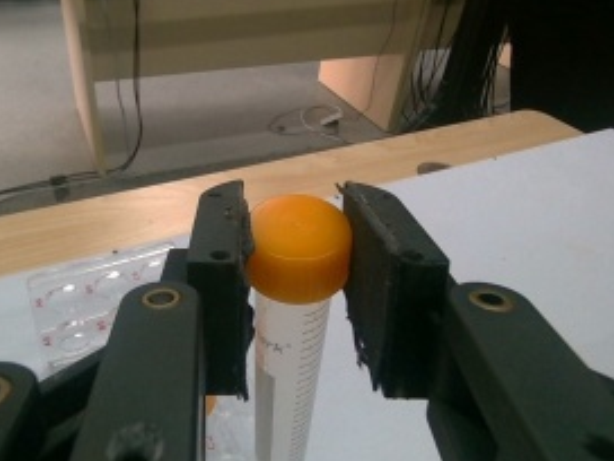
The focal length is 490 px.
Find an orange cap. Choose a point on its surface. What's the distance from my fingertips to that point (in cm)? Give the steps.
Where the fingertips would meet: at (284, 249), depth: about 11.4 cm
Orange cap: at (299, 263), depth: about 8.8 cm
Forward = object depth - fingertip depth = 8.8 - 11.4 = -2.6 cm
Right of the fingertips: about 0.0 cm
Down from the fingertips: about 0.1 cm
Distance = sqrt(forward^2 + right^2 + down^2) = sqrt((-2.6)^2 + 0.0^2 + 0.1^2) = 2.6 cm
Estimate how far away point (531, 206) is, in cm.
44.5
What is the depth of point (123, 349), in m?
0.061
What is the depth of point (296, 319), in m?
0.095
